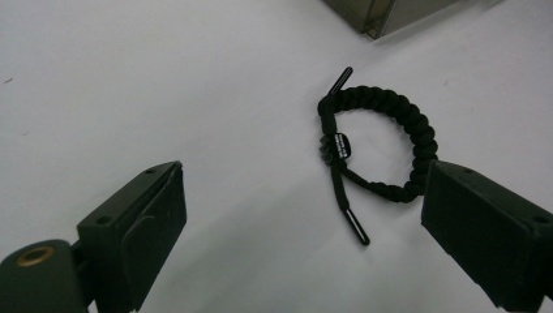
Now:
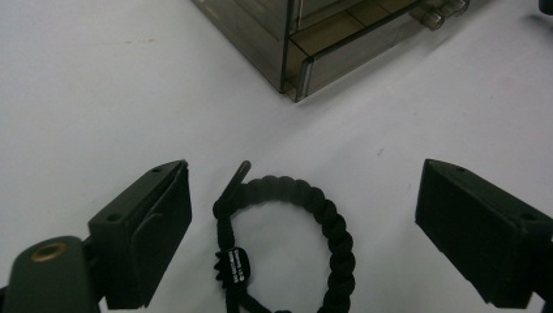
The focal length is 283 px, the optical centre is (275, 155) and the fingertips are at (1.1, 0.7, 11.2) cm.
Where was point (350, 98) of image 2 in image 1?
[418, 41]
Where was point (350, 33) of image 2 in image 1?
out of view
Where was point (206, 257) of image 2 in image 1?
[311, 143]
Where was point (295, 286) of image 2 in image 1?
[384, 168]
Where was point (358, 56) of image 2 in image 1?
[426, 7]
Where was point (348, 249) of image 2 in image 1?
[431, 138]
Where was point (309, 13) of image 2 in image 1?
out of view
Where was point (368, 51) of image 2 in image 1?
[435, 3]
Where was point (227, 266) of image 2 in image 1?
[333, 145]
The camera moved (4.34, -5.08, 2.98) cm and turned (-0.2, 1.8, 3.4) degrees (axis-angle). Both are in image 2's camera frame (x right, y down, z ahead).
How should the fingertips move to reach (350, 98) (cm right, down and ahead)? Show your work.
Match in image 1: (418, 41)
Lens distortion: small
Without the rotation = (418, 41) rotated by (0.2, -1.8, -3.4) degrees = (400, 34)
Disparity in y = 34 - 98 = -64 px
Pixels from centre = 34 - 155 = -121 px
Depth = (focal length * move down - pixels from centre * move ahead) / disparity = (283 * (-5.08) - (-121) * 2.98) / (-64) = (-1437.64 - (-360.58)) / (-64) = -1077.06 / (-64) = 16.8 cm
Right of the camera = (x - centre x) * depth / focal length = (350 - 275) * 16.8 / 283 = 4.5 cm
Down from the camera = (y - centre y) * depth / focal length = (98 - 155) * 16.8 / 283 = -3.4 cm
From the fingertips = (right, down, depth) - fingertips = (4.5, -3.4, 16.8) - (1.1, 0.7, 11.2) = (3.4, -4.1, 5.6) cm
If I closed now, would that point be between the fingertips? no
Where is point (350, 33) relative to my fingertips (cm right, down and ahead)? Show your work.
Match in image 1: out of view, so can't triangulate
Depth ~ 15.4 cm
Right of the camera = (x - centre x) * depth / focal length = (350 - 275) * 15.4 / 283 = 4.1 cm
Down from the camera = (y - centre y) * depth / focal length = (33 - 155) * 15.4 / 283 = -6.6 cm
From the fingertips = (right, down, depth) - fingertips = (4.1, -6.6, 15.4) - (1.1, 0.7, 11.2) = (3.0, -7.3, 4.2) cm
If I closed now, would that point be between the fingertips? no
